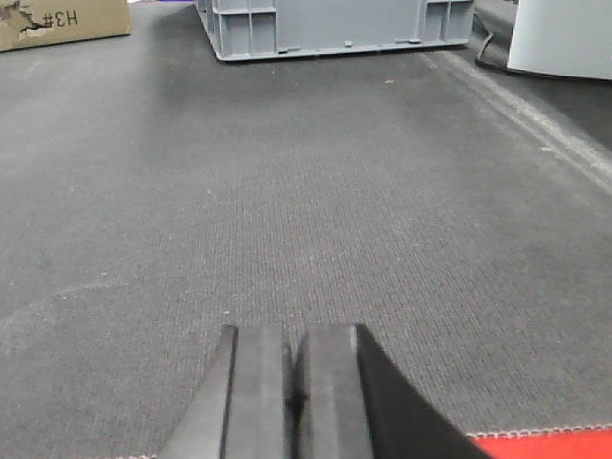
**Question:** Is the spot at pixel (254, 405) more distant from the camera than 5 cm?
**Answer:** yes

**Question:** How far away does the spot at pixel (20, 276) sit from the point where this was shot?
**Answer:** 36.2 cm or so.

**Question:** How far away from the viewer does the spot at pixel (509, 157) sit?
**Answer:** Depth: 51.4 cm.

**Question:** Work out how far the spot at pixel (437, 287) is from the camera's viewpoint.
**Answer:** 34.8 cm.

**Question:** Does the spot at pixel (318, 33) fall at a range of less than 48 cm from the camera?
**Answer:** no

